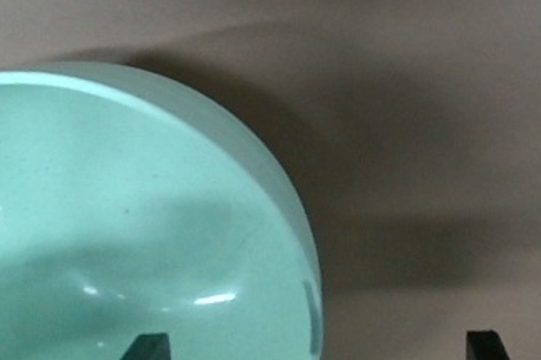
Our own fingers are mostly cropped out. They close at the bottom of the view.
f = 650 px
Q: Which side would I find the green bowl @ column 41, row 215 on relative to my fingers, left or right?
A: Left
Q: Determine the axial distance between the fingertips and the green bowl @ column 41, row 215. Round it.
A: 6 centimetres
